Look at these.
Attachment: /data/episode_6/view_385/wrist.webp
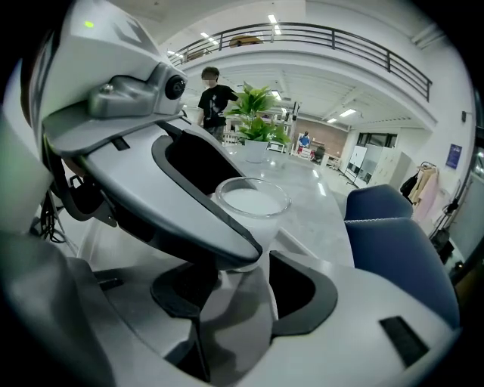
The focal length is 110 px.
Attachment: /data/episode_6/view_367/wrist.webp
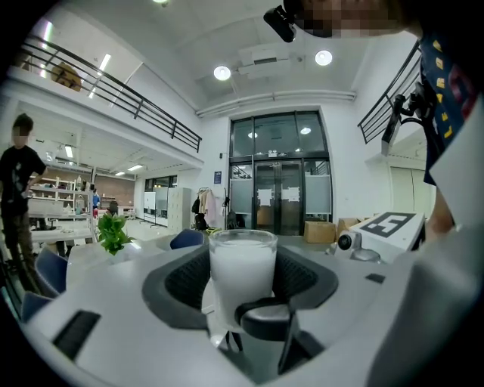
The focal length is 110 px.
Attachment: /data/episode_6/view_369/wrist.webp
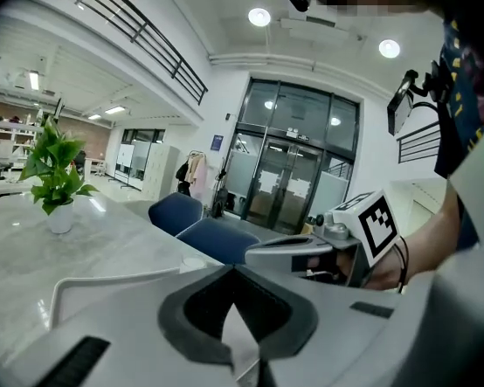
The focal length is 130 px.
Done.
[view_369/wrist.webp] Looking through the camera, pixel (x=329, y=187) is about 3271 millimeters away.
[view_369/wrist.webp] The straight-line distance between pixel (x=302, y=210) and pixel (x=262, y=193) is 1192 millimeters.
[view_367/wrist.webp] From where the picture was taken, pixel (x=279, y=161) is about 3664 millimeters away.
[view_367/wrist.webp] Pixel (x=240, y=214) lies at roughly 3933 millimeters from the camera.
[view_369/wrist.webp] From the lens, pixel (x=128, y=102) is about 2640 millimeters away.
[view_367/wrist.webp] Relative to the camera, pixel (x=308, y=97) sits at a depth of 3093 millimeters.
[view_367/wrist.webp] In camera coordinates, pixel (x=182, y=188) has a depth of 3946 millimeters.
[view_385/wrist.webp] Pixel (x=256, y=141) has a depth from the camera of 443 millimeters.
